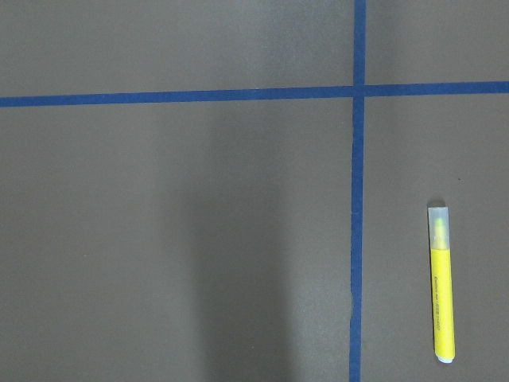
[request] In this picture, how far from the camera is the yellow marker pen? Answer in a sentence.
[reply] Measured from the camera, the yellow marker pen is 319mm away.
[request] How long is the yellow marker pen, as best you can tell? Answer in a sentence.
[reply] Tip to tip, the yellow marker pen measures about 138mm.
